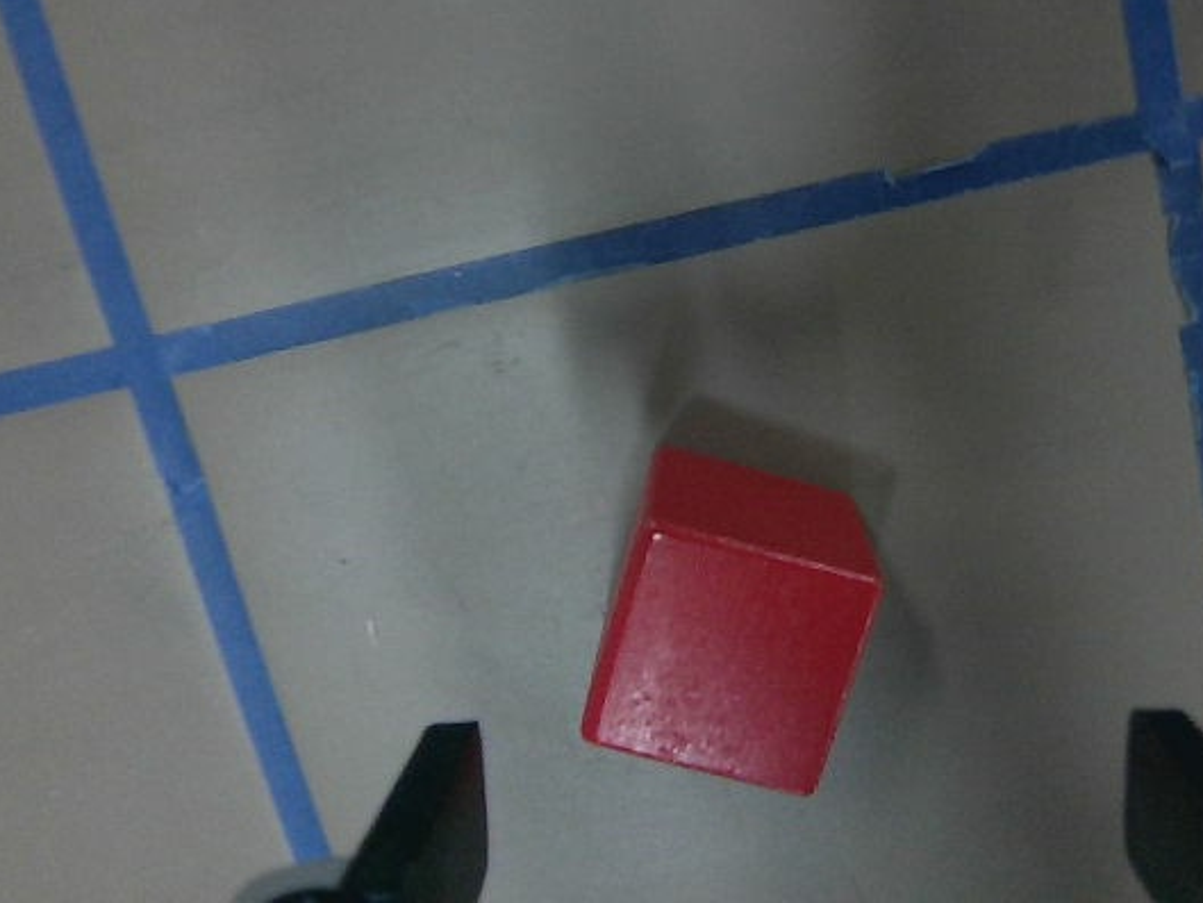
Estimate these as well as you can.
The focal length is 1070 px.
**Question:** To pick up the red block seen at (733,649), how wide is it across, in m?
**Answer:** 0.051 meters.

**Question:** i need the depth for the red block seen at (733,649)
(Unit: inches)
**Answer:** 8.3 inches.

